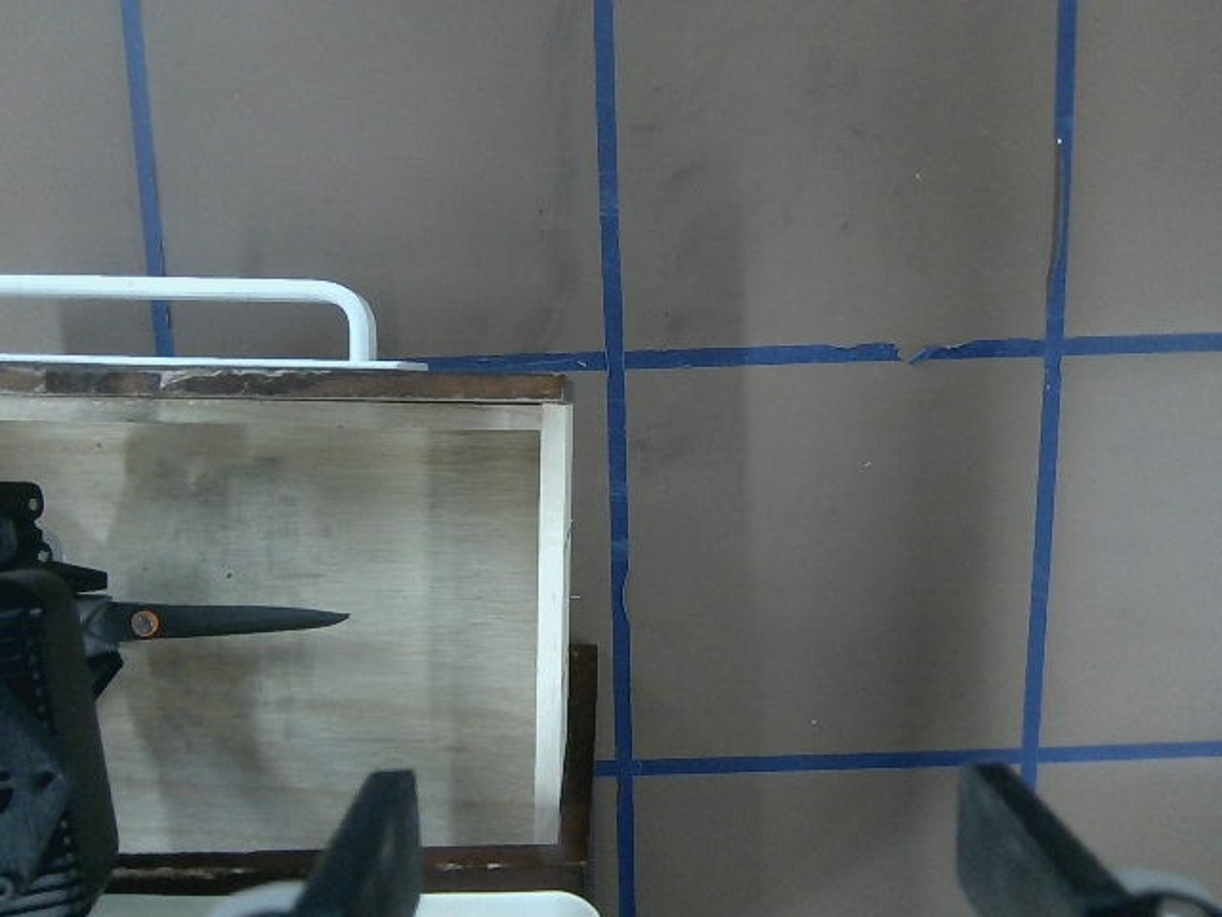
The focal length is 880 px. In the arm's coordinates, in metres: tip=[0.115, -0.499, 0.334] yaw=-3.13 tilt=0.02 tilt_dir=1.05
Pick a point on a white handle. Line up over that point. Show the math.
White handle: pixel (14, 285)
Where the gripper would land: (645, 495)
Gap right in the picture ~ -0.239 m
Gap up in the picture ~ 0.106 m
Picture right, in the arm's axes = (cos(yaw), sin(yaw)) = (cos(-3.13), sin(-3.13)) = (-1.000, -0.012)
Picture up, in the arm's axes = (-sin(yaw), cos(yaw)) = (0.012, -1.000)
Move = gap right * picture right + gap up * picture up = -0.239 * (-1.000, -0.012) + 0.106 * (0.012, -1.000) = (0.240, -0.103) m
Goal = tip + move = (0.115, -0.499) + (0.240, -0.103) = (0.355, -0.602) m
Distance to move = sqrt(0.240**2 + (-0.103)**2) = 0.261 m
Lined up before moving (within 0.02 m)? 0.261 >= 0.02, so no
